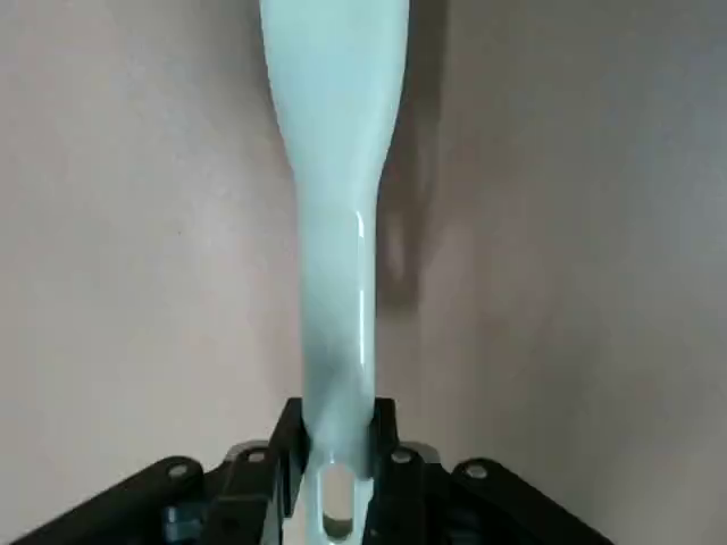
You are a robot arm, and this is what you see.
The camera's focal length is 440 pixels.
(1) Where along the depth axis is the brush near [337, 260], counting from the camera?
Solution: 130 mm, roughly.
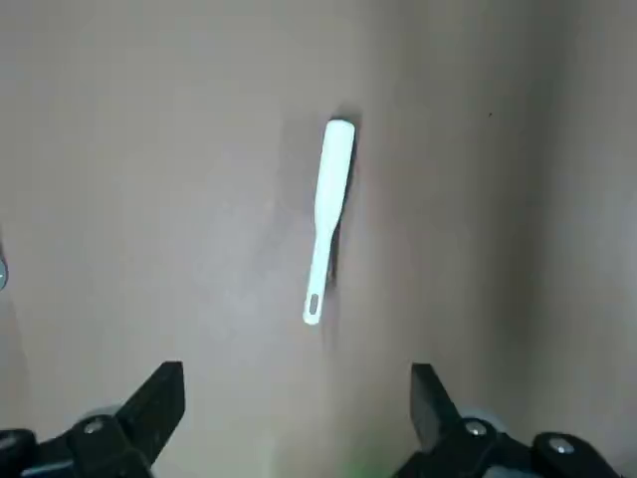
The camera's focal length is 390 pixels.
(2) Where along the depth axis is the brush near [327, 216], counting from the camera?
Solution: 538 mm, roughly.
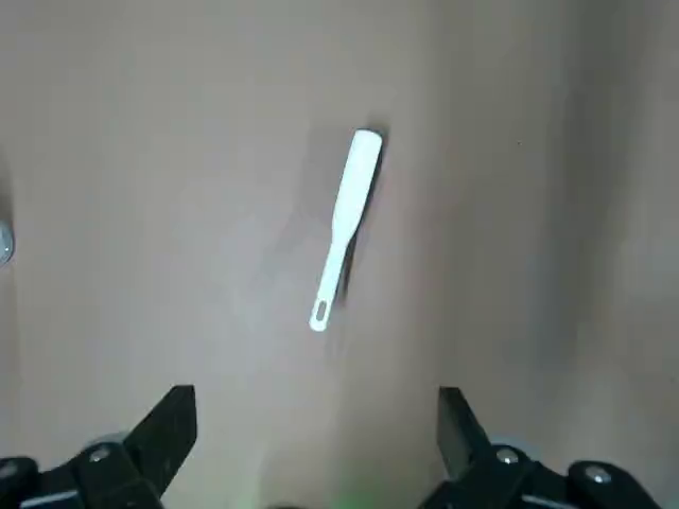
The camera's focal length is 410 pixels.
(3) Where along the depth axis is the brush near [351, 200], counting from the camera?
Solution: 566 mm, roughly.
